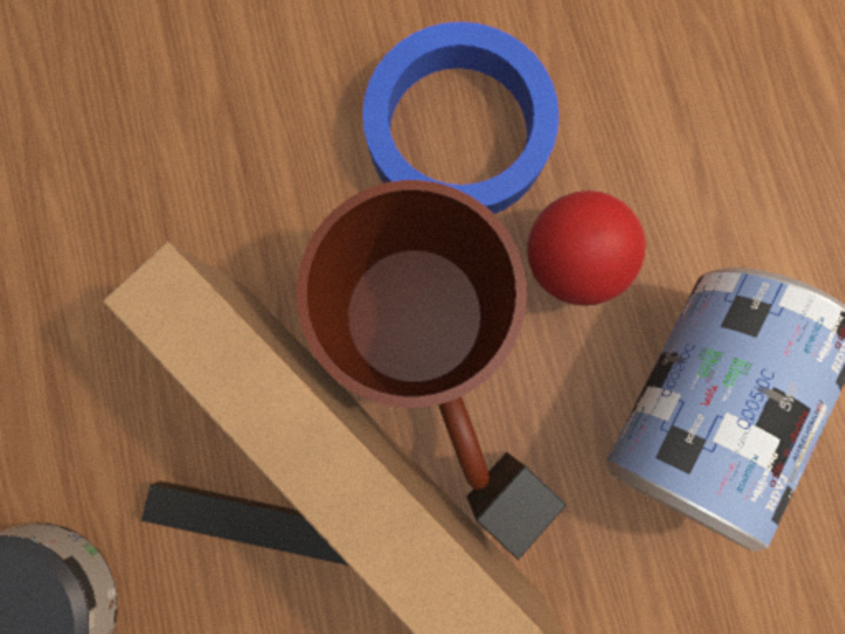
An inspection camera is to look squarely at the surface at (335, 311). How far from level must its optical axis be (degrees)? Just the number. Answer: 7
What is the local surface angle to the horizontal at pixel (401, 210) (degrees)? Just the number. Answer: 88
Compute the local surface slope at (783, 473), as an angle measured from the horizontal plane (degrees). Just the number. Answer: 27
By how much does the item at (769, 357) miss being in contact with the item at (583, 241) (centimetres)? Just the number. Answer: 2.7
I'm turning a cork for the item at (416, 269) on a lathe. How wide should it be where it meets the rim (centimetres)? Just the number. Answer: 8.4
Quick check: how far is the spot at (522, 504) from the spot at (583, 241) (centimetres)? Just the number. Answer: 11.9
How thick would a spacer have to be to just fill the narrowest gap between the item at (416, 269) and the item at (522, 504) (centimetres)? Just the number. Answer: 0.5
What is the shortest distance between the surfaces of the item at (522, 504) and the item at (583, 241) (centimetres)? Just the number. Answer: 8.0
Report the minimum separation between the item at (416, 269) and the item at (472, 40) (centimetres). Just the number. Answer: 1.2
